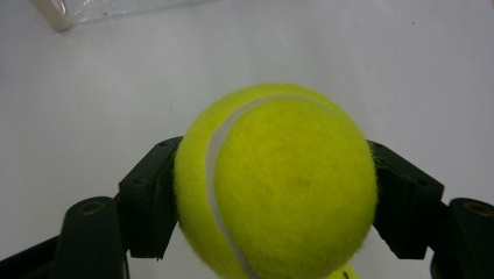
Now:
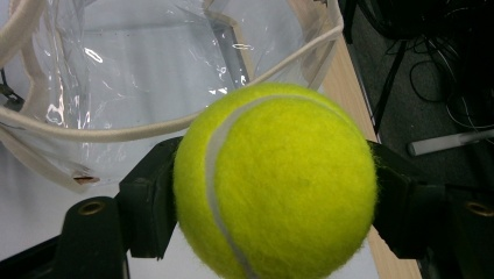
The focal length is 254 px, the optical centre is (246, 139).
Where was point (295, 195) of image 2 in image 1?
moved
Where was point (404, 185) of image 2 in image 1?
on the gripper
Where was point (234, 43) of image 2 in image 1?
out of view
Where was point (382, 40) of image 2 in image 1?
out of view
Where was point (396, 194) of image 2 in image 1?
on the gripper
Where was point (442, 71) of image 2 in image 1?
out of view
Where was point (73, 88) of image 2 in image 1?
out of view
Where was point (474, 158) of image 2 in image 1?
out of view
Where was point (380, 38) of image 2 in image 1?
out of view
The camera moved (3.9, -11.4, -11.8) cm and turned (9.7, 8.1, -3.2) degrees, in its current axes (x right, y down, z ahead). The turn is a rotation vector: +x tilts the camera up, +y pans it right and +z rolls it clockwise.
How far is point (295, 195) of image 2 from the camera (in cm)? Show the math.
Same point in image 1: it moved, so can't triangulate
Estimated depth ≈ 6.1 cm
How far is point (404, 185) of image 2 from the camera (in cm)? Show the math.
Same point in image 1: it moves with the camera, so can't triangulate
Estimated depth ≈ 6.9 cm
